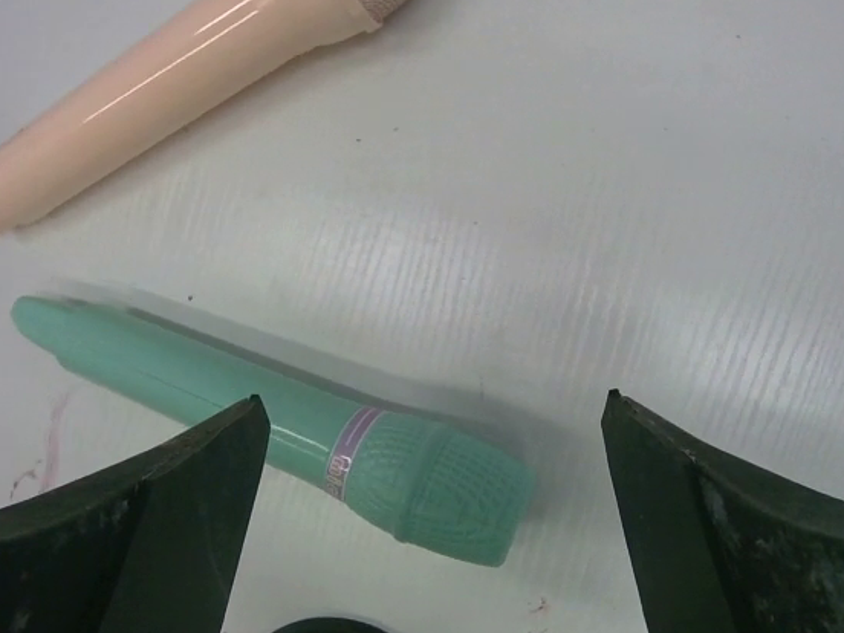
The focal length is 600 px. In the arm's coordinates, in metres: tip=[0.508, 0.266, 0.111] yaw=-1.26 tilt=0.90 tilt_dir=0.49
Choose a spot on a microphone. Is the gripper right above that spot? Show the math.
Microphone: pixel (272, 11)
Where the gripper would land: (492, 384)
Offset right in the picture ≈ -0.071 m
Offset up in the picture ≈ 0.135 m
Picture right, in the arm's axes = (cos(yaw), sin(yaw)) = (cos(-1.26), sin(-1.26)) = (0.306, -0.952)
Picture up, in the arm's axes = (-sin(yaw), cos(yaw)) = (0.952, 0.306)
Move = offset right × picture right + offset up × picture up = -0.071 × (0.306, -0.952) + 0.135 × (0.952, 0.306) = (0.107, 0.109) m
New position = tip + move = (0.508, 0.266) + (0.107, 0.109) = (0.615, 0.375) m
Distance to move = √(0.107² + 0.109²) = 0.153 m
Lined up (within 0.02 m)? 0.153 ≥ 0.02, so no
